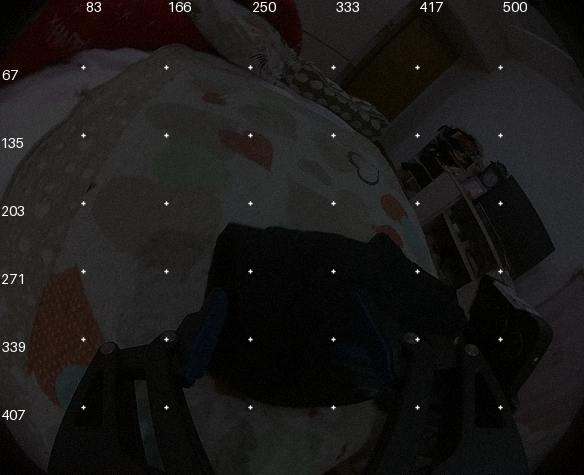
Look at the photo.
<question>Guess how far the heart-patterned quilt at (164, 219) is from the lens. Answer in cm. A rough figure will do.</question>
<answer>about 18 centimeters</answer>
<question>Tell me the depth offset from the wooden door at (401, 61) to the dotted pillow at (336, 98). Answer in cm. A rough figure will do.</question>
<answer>about -132 centimeters</answer>
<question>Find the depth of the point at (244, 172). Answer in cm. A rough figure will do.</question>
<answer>about 27 centimeters</answer>
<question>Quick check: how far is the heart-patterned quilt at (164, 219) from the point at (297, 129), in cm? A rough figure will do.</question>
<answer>about 34 centimeters</answer>
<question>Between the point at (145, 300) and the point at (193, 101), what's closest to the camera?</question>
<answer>the point at (145, 300)</answer>
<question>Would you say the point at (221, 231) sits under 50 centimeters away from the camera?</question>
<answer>yes</answer>
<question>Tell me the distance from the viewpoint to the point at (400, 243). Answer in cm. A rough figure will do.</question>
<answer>about 42 centimeters</answer>
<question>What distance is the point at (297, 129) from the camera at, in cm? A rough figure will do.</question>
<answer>about 42 centimeters</answer>
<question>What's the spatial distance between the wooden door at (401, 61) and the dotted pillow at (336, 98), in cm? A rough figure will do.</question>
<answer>about 258 centimeters</answer>
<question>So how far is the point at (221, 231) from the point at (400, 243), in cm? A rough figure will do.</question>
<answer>about 36 centimeters</answer>
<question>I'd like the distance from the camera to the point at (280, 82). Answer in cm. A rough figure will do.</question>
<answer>about 56 centimeters</answer>
